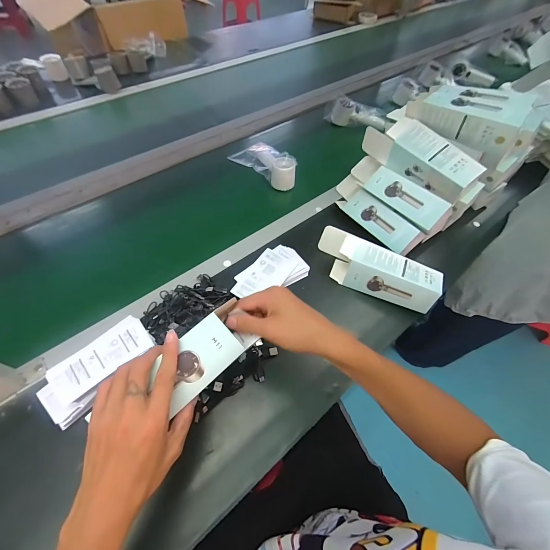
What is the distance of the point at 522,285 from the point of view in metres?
0.703

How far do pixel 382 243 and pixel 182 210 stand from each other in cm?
53.0

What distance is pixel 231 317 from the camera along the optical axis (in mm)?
329

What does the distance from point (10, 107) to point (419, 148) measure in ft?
3.583

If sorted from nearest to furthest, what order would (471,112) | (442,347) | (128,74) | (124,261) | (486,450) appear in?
(486,450), (471,112), (124,261), (128,74), (442,347)

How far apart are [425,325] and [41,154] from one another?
5.278 feet

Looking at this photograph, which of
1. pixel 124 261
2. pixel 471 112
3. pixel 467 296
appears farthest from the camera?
pixel 467 296

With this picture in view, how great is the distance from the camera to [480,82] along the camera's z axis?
1.094 meters

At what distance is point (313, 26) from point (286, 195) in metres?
1.328

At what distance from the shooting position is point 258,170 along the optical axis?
2.222ft

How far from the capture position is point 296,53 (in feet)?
3.962

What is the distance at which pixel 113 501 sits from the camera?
23.5 centimetres

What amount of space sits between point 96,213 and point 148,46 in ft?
2.779

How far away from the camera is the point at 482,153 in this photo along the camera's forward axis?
600mm

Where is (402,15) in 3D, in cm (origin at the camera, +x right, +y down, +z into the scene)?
(70.5, -143.8, 156.3)

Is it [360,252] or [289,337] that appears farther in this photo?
[360,252]

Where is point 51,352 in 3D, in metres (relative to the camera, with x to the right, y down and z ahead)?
(-0.353, 0.122, 0.445)

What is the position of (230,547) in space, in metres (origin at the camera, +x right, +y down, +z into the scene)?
(-0.084, 0.514, 0.532)

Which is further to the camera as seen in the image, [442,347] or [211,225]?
[442,347]

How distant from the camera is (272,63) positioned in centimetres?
116.4

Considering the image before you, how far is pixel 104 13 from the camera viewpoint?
1.016 meters

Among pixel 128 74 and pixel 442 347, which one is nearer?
pixel 128 74

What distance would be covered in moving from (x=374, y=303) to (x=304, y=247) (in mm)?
176
